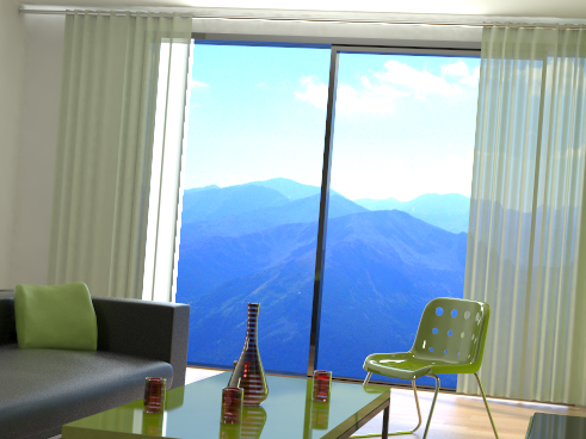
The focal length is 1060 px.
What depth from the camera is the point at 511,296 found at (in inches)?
283

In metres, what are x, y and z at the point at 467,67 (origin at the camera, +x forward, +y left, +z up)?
(13.60, -2.25, 1.97)

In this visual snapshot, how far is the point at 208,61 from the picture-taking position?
13.7 m

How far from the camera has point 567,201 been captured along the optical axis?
23.2ft

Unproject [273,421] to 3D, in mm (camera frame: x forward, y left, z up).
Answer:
(3813, 68, -729)

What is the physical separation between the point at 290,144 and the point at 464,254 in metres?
2.68

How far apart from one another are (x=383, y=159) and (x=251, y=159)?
5.66 ft

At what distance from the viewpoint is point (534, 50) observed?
7.16 metres

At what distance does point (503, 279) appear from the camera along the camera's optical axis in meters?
7.16

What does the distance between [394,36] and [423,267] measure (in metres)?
6.46

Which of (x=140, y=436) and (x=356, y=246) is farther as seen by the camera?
(x=356, y=246)

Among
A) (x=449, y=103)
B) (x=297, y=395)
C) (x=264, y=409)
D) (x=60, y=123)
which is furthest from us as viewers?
(x=449, y=103)

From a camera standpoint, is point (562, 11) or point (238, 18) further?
point (238, 18)

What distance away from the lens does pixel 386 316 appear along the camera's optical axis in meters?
13.7

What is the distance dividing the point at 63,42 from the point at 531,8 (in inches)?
137

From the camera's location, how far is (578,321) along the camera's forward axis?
7029 millimetres

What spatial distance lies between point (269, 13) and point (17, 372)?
13.4 feet

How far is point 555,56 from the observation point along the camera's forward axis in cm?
711

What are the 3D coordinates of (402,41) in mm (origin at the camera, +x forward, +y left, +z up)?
(7529, -784, 1271)

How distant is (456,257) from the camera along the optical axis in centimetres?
1355

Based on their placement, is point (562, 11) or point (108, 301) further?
point (562, 11)

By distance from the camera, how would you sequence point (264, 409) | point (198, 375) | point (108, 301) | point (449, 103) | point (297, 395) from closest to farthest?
point (264, 409), point (297, 395), point (108, 301), point (198, 375), point (449, 103)

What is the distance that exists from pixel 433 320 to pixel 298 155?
8.47 m
